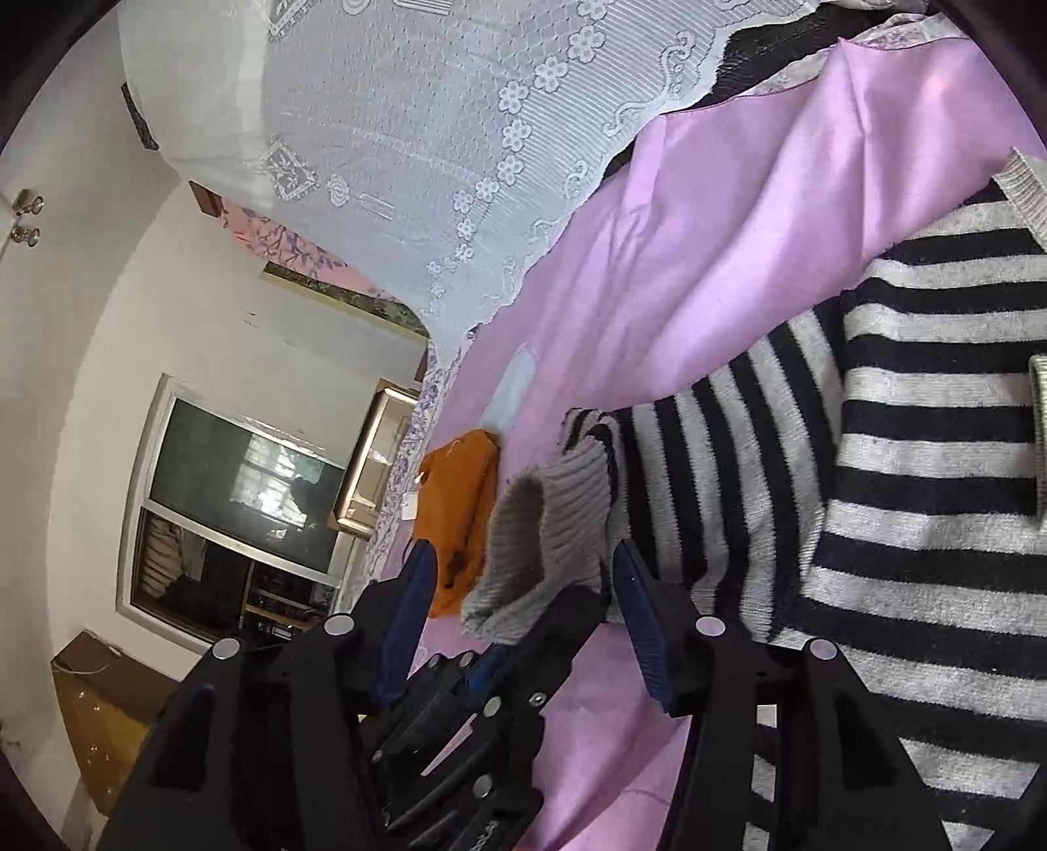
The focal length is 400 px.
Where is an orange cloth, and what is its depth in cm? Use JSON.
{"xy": [459, 474], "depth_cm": 42.8}
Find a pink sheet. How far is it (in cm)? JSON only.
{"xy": [746, 211], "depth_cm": 21.0}
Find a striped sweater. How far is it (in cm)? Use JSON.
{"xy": [841, 486], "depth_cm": 12.5}
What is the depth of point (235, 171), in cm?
55.7
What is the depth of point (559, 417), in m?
0.352
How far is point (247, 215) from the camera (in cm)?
101.7
